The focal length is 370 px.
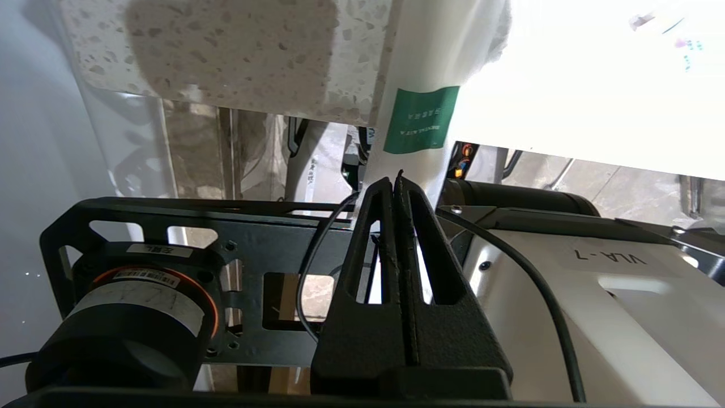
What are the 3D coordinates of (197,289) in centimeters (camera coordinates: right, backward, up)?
(-11.3, -25.3, -5.6)

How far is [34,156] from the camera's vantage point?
816 millimetres

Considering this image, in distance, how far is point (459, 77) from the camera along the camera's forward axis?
142 millimetres

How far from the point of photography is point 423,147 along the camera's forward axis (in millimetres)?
154

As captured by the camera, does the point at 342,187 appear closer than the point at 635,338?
No

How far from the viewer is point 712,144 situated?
0.175 m

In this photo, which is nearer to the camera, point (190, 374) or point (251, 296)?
point (190, 374)

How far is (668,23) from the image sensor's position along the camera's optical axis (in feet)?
0.453

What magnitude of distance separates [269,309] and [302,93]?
0.670ft

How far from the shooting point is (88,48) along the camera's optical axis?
0.135 meters

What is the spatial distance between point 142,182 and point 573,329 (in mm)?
478

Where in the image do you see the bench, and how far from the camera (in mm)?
(238,63), 141 mm

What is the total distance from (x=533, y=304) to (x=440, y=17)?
19.9 cm

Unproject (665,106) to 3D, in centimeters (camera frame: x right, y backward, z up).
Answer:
(13.3, -16.0, 4.4)

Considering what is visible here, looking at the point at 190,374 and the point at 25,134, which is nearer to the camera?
the point at 190,374

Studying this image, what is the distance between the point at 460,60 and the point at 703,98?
11.4 centimetres

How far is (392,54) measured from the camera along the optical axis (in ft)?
0.447

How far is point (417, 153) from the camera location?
0.155 meters
